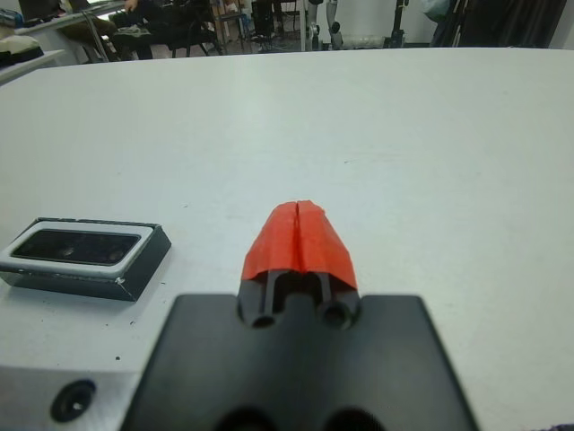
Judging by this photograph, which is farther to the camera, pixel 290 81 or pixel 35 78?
pixel 35 78

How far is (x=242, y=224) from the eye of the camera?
0.20 meters

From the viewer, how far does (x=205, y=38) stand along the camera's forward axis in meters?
2.37

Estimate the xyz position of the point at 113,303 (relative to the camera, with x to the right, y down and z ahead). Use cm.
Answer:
(-10.9, 4.3, 16.0)

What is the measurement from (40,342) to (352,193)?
22.0 centimetres

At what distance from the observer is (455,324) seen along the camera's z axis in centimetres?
13.5

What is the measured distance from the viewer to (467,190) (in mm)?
206

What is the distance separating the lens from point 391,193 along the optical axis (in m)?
0.21

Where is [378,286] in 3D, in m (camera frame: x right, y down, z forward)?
(0.047, 0.031, 0.154)

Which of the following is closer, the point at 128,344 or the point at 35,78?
the point at 128,344

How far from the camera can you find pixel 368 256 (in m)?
0.17

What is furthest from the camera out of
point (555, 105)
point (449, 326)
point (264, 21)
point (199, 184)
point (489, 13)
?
point (264, 21)

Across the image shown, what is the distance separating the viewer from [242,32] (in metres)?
2.99

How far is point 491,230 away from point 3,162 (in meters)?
0.51

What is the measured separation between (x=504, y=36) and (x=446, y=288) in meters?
2.59

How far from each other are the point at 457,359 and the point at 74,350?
0.19m

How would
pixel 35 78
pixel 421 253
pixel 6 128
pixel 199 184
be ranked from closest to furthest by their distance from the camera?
pixel 421 253 < pixel 199 184 < pixel 6 128 < pixel 35 78

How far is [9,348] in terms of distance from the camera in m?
0.14

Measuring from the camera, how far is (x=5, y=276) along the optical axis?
0.17m

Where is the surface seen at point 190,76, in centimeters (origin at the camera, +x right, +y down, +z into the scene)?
(-19.1, -28.2, 48.3)

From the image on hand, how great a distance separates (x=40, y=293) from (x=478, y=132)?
0.39m

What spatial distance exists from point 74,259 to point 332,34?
303.7 centimetres

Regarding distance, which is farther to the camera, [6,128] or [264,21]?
[264,21]
